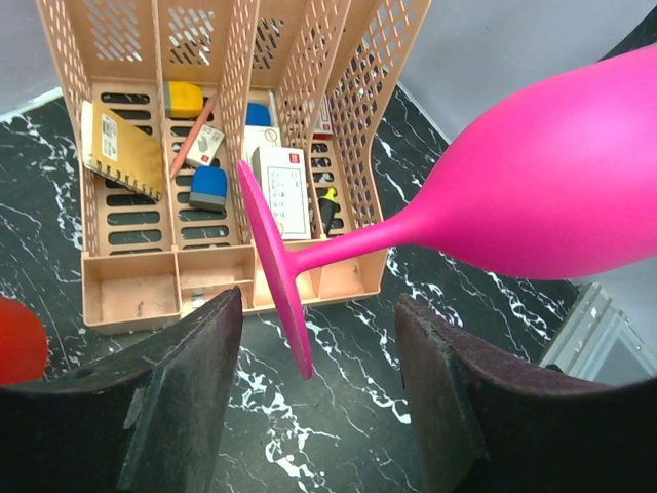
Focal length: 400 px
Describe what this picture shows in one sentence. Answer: A bright pink wine glass is held sideways near a pair of dark gripper fingers, above a black marble-patterned surface with a peach organiser holding a notebook, small boxes and other stationery.
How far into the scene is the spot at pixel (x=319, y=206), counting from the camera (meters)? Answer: 0.548 m
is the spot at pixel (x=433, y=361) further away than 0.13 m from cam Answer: No
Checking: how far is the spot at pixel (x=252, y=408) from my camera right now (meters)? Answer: 0.463 m
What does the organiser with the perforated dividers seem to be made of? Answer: Plastic
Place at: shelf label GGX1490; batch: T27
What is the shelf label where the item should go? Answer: GGX1490
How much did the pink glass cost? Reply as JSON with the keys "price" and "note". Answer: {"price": null, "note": "The price can't be told from the photo."}
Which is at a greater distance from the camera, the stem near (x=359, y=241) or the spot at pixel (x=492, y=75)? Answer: The spot at pixel (x=492, y=75)
